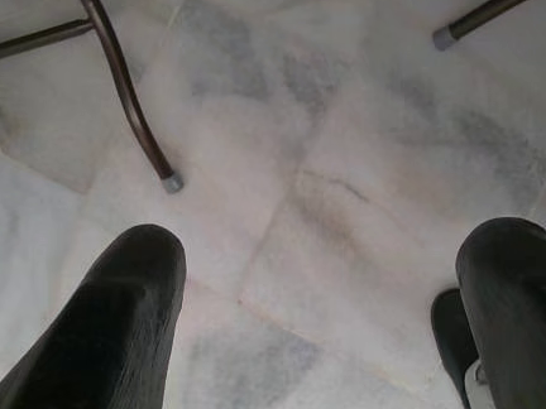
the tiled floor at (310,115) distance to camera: 647 millimetres
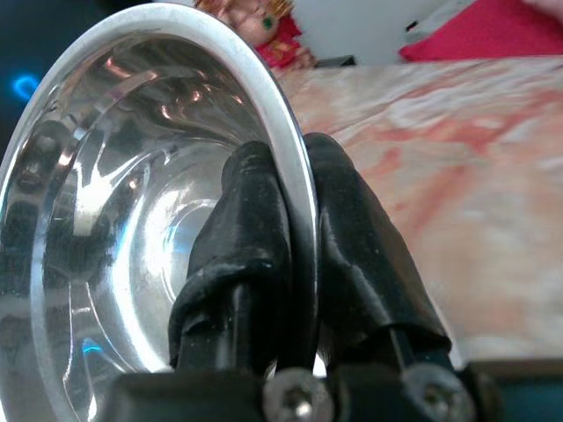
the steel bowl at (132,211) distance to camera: 147 millimetres
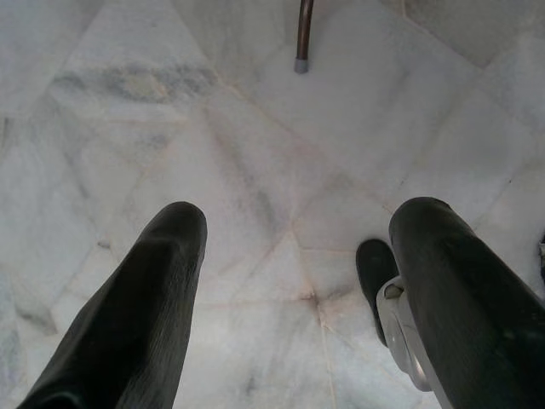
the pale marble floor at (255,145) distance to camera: 633 millimetres
